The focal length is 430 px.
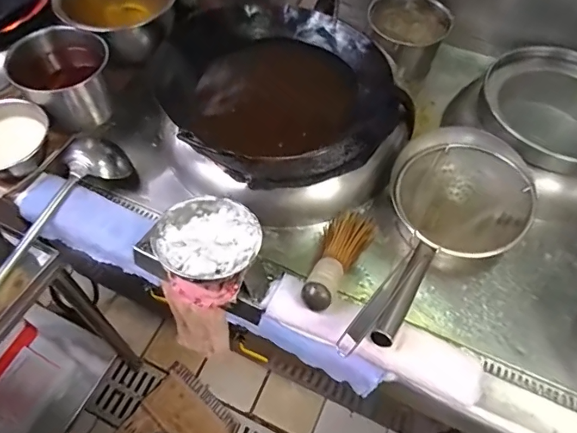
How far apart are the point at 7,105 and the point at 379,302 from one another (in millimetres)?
798

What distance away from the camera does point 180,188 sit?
1.013 meters

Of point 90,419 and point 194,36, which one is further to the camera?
point 90,419

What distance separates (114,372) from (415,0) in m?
1.415

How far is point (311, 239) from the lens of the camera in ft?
2.826

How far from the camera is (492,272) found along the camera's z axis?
82.8cm

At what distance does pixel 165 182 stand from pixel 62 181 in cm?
21.2

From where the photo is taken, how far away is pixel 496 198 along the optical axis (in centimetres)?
80.7

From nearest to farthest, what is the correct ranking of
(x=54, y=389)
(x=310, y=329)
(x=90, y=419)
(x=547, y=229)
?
(x=310, y=329) → (x=547, y=229) → (x=54, y=389) → (x=90, y=419)

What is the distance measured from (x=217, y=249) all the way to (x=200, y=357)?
39.14 inches

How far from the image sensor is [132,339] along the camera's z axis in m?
1.632

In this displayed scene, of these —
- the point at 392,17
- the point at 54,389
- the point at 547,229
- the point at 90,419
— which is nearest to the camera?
the point at 547,229

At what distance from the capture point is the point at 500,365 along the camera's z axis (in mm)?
755

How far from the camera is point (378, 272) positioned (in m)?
0.849

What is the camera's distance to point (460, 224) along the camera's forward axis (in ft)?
2.749

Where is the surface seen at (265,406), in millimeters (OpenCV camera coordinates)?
(-75, 606, 1381)

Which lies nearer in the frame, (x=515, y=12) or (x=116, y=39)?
(x=116, y=39)

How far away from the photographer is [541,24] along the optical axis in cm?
130.6

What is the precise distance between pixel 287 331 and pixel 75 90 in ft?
2.037

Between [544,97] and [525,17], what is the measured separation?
1.669 feet

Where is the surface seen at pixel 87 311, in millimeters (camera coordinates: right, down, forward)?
(-752, 357, 1586)

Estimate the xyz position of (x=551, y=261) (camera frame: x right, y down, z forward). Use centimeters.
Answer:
(50.6, 8.6, 84.9)

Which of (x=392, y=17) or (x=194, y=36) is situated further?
(x=392, y=17)
